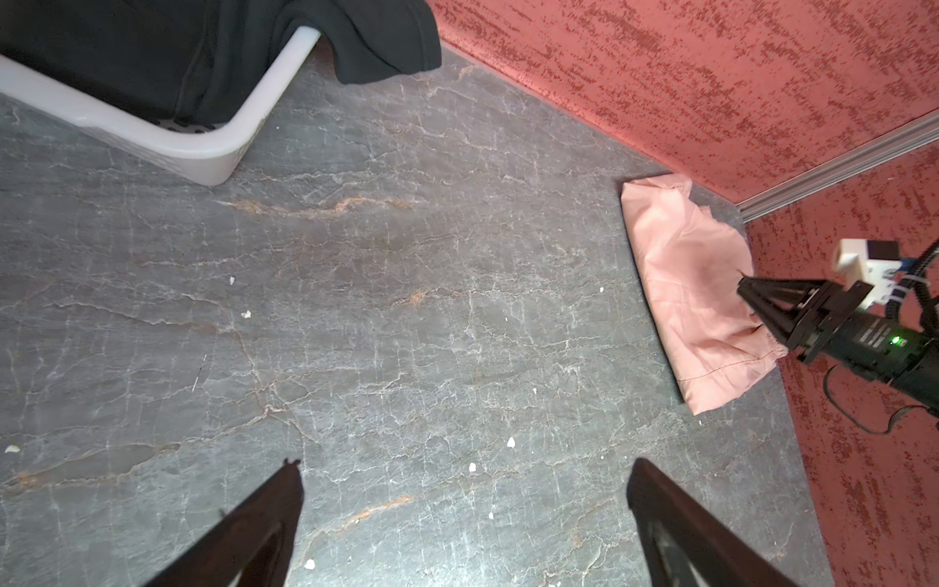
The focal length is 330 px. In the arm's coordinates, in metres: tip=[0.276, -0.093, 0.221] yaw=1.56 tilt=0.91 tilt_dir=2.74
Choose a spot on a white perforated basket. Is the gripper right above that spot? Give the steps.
White perforated basket: pixel (203, 157)
Where the gripper would land: (348, 444)
Gap right in the picture ≈ -0.112 m
Gap up in the picture ≈ 0.150 m
Picture right, in the arm's axes = (cos(yaw), sin(yaw)) = (cos(1.56), sin(1.56)) = (0.011, 1.000)
Picture up, in the arm's axes = (-sin(yaw), cos(yaw)) = (-1.000, 0.011)
Move = gap right × picture right + gap up × picture up = -0.112 × (0.011, 1.000) + 0.150 × (-1.000, 0.011) = (-0.151, -0.110) m
Goal = tip + move = (0.276, -0.093) + (-0.151, -0.110) = (0.125, -0.203) m
Distance to move = √((-0.151)² + (-0.110)²) = 0.187 m
Lined up (within 0.02 m)? 0.187 ≥ 0.02, so no
